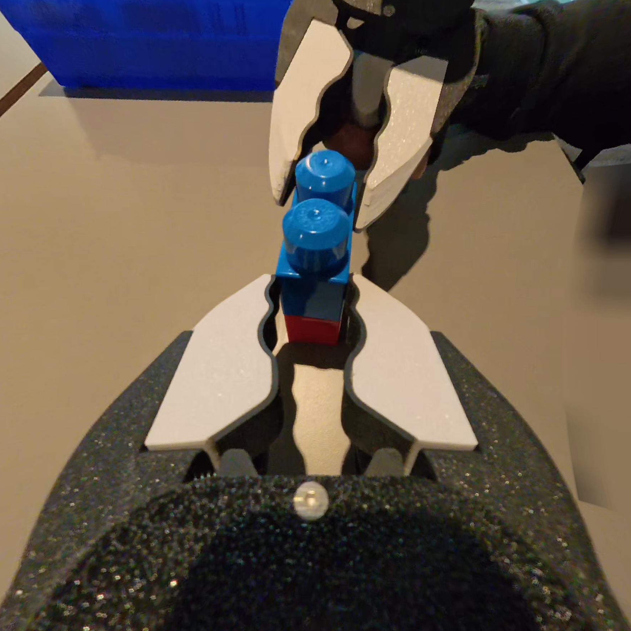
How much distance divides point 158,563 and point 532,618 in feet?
0.17

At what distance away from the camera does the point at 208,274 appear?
0.21m

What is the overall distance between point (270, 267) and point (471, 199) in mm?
187

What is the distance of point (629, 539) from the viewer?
0.14 meters

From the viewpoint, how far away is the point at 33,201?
0.24m

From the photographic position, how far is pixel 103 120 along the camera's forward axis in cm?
29.7

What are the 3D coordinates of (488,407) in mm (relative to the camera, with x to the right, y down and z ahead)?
(43, 22, 73)

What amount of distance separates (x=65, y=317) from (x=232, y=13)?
30.6 centimetres

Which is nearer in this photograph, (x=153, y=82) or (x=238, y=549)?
(x=238, y=549)

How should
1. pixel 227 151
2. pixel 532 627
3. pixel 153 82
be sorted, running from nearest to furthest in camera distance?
pixel 532 627 < pixel 227 151 < pixel 153 82

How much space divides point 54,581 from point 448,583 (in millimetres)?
59

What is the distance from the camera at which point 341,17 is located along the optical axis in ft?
0.47

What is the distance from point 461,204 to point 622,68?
0.18 meters

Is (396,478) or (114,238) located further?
(114,238)

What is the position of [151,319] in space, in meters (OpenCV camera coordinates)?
(-0.111, 0.001, 0.195)

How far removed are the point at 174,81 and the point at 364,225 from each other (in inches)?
13.37

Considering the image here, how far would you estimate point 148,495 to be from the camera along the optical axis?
5.5 centimetres

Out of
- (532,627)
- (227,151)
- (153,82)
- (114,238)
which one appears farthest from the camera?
(153,82)

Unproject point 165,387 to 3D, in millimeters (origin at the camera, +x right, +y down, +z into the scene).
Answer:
(-39, 18, 75)

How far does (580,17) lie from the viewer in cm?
22.9

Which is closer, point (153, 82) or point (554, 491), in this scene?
point (554, 491)

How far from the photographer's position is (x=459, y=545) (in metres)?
0.05

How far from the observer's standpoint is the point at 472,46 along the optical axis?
13.9 centimetres
